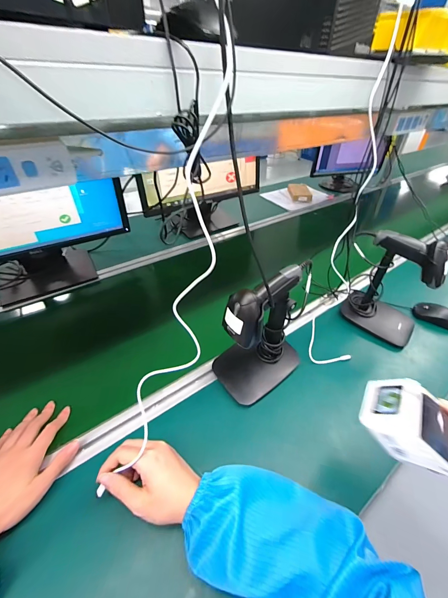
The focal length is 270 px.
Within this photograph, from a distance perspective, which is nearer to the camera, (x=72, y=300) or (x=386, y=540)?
(x=72, y=300)

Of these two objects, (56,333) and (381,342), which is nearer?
(381,342)

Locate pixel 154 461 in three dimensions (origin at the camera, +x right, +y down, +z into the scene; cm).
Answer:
(-8.9, 21.5, 38.7)

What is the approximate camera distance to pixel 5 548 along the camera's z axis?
38.9cm

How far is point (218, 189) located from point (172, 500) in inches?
35.47

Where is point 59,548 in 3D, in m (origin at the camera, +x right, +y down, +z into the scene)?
(-0.211, 0.323, 0.399)

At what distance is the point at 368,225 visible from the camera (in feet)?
5.306

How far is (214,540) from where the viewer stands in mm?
342

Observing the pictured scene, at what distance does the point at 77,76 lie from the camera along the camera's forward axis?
0.210 meters

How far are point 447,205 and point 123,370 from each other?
6.894 feet

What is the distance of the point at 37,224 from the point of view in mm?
718

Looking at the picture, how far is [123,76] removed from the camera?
23.0 cm

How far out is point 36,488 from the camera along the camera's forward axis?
42.1cm

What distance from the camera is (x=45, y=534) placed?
40.5cm

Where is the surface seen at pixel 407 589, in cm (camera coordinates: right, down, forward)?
(18.1, 28.0, 27.0)

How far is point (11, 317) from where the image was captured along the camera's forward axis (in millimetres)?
809

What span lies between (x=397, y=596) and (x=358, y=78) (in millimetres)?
646

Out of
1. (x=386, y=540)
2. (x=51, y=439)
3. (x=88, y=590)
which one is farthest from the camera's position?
(x=386, y=540)

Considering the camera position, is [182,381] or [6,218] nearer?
[182,381]

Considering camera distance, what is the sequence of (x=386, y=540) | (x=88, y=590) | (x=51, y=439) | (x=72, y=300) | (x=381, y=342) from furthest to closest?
(x=386, y=540)
(x=72, y=300)
(x=381, y=342)
(x=51, y=439)
(x=88, y=590)

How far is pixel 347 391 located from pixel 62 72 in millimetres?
624

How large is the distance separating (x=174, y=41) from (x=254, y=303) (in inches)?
11.85

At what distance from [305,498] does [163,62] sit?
0.547 metres
